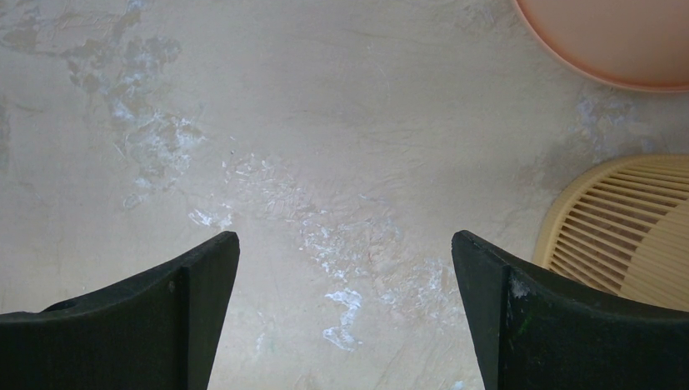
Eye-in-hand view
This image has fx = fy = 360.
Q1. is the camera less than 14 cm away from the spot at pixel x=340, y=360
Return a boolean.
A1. False

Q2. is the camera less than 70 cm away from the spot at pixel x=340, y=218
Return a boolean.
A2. True

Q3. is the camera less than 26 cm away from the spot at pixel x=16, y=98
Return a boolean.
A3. False

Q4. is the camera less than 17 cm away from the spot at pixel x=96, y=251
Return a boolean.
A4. False

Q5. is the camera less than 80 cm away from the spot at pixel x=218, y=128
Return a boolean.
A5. True

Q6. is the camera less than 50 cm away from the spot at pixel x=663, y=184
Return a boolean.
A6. True

